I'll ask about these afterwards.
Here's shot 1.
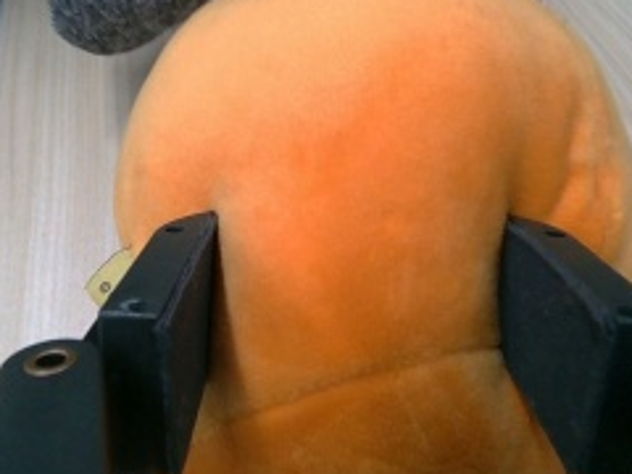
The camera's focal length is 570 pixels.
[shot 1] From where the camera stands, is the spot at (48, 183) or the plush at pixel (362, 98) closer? The plush at pixel (362, 98)
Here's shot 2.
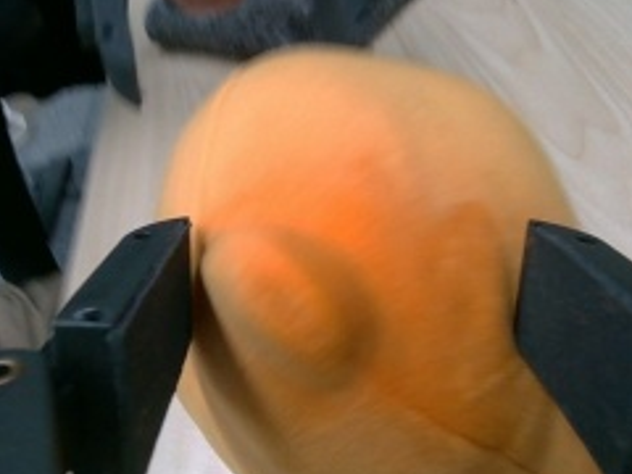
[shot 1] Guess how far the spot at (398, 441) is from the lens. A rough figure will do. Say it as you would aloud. Nine centimetres
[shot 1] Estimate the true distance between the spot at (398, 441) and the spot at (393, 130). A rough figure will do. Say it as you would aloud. Five centimetres
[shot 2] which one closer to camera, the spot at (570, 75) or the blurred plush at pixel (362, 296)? The blurred plush at pixel (362, 296)
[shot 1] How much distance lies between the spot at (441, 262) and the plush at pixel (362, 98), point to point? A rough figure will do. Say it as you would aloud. Three centimetres
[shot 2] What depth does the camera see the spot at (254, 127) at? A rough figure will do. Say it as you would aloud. Twelve centimetres
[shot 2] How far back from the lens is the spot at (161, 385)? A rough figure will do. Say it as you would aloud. Eight centimetres
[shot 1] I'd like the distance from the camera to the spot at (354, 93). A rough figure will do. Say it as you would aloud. Nine centimetres
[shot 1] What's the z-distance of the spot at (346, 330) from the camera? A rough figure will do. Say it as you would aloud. Nine centimetres
